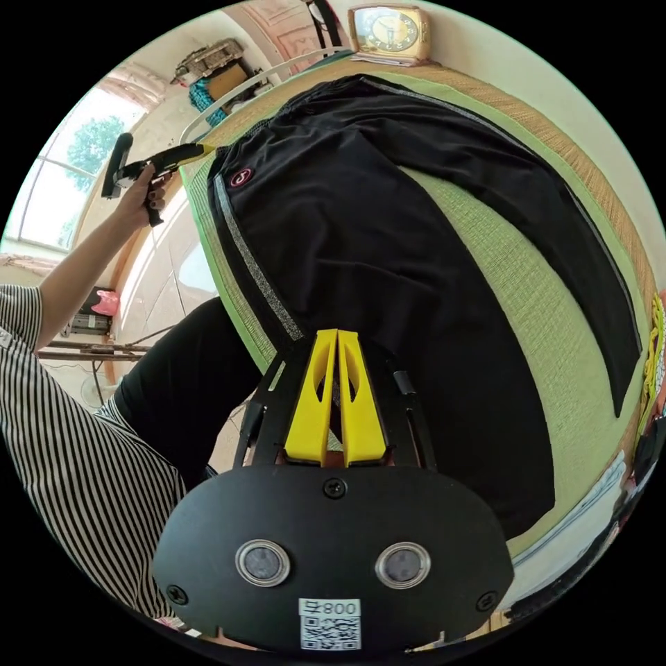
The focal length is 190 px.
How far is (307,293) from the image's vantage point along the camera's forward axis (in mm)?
141

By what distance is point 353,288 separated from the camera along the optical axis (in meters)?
0.135

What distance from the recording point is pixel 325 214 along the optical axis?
5.67 inches

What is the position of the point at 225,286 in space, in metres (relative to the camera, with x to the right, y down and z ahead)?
(-0.097, -0.046, 0.154)

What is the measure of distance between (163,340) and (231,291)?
0.124 m

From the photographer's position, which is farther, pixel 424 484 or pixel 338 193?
pixel 338 193

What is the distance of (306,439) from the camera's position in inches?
2.42

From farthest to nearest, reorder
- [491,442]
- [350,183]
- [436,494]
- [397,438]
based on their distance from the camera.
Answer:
1. [350,183]
2. [491,442]
3. [397,438]
4. [436,494]

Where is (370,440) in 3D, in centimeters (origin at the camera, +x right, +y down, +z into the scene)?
(1.3, 3.6, 6.2)

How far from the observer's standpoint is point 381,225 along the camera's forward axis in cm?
13.6

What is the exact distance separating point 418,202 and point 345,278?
0.095m

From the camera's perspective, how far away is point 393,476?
4.6 centimetres

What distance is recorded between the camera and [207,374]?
181 millimetres

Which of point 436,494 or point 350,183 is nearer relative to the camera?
point 436,494

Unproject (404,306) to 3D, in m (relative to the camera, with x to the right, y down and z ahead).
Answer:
(0.048, -0.022, 0.127)

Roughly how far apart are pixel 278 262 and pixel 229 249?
0.058 m

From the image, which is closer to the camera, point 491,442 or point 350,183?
point 491,442

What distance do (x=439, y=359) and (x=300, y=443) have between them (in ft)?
0.346

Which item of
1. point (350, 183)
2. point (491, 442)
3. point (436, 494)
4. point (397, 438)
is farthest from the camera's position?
point (350, 183)

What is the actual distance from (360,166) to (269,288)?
145 millimetres

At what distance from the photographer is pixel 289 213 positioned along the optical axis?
150 millimetres

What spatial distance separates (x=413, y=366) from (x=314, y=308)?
0.081 metres

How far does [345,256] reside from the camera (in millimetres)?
140
